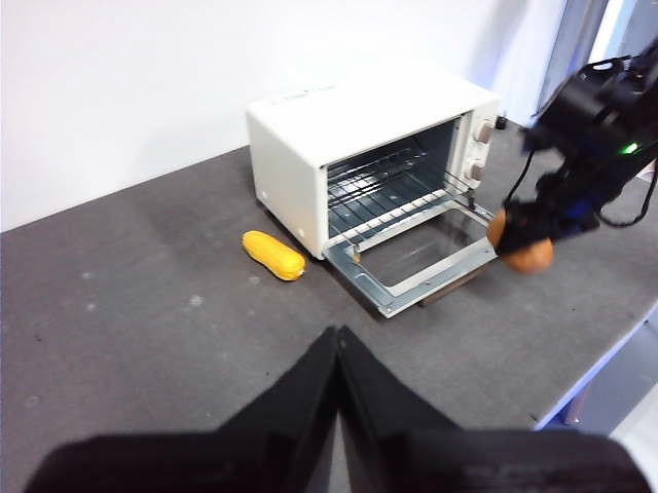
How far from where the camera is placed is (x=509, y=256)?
22.45 inches

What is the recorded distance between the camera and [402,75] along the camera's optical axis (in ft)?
2.580

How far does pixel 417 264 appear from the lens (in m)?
0.745

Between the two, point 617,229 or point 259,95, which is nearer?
point 617,229

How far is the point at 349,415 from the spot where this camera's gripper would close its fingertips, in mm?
21

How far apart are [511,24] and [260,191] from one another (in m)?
1.066

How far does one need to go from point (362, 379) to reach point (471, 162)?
758 millimetres

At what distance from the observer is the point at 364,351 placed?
113mm

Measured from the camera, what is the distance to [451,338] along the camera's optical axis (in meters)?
0.642

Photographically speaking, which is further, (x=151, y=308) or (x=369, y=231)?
(x=369, y=231)

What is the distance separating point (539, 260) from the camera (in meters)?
0.556

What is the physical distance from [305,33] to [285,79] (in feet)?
0.330

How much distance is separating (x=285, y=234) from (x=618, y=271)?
53.9 centimetres

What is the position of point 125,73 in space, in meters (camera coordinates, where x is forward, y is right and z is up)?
(0.788, -0.354, 0.292)

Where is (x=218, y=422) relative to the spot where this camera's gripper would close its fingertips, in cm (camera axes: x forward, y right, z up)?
(42.8, -14.0, -17.7)

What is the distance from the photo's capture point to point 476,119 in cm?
73.6

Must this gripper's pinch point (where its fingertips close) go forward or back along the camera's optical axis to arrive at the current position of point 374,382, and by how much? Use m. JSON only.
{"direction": "back", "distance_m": 0.028}

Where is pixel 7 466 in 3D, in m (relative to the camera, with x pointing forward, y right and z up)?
(0.509, -0.361, -0.242)

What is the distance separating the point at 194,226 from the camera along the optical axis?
814mm

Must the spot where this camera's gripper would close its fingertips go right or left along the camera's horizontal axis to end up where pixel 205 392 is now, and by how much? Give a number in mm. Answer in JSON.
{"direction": "left", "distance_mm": 164}

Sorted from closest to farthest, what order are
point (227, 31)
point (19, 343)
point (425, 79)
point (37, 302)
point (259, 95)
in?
point (19, 343) < point (37, 302) < point (425, 79) < point (227, 31) < point (259, 95)

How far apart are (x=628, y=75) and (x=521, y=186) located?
486 millimetres

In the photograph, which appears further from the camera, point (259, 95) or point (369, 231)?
point (259, 95)

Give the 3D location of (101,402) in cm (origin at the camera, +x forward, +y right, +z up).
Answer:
(56.9, -28.5, -18.8)

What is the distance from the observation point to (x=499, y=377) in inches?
23.60

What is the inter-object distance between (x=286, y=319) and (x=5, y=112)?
0.528 m

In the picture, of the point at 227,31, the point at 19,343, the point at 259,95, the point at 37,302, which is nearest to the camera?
the point at 19,343
